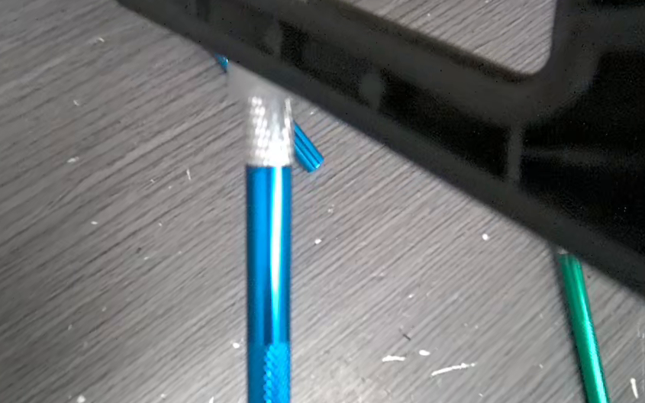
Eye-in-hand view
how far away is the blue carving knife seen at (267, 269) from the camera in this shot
75 mm
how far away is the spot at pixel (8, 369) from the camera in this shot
136 mm
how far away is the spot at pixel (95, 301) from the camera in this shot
148 mm
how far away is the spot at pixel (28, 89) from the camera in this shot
146 mm
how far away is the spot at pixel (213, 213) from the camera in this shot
168 mm
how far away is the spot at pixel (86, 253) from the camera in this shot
149 mm
